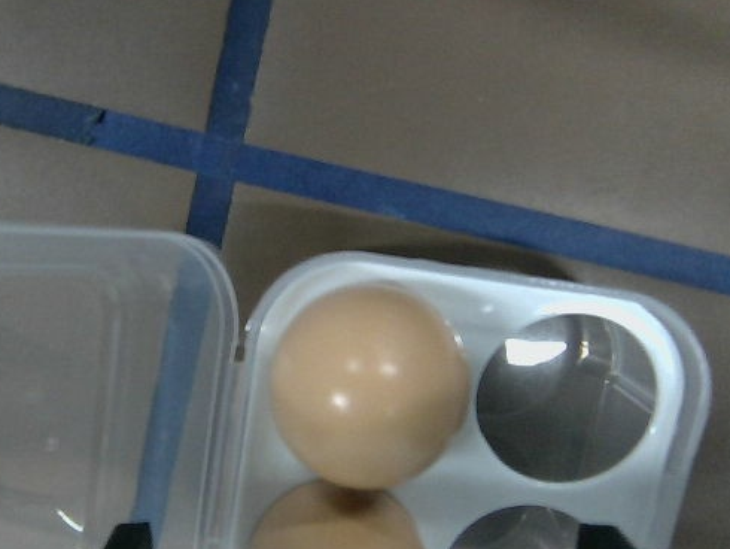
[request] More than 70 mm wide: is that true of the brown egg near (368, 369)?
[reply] No.
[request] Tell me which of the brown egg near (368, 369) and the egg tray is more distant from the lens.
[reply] The egg tray.
